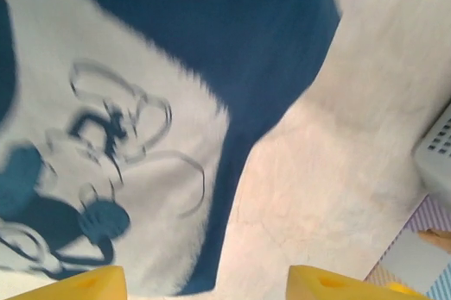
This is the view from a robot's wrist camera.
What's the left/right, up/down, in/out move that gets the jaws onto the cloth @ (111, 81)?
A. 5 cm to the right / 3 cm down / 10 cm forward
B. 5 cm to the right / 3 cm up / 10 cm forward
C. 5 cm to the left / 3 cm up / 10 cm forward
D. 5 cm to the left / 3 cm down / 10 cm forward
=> C.
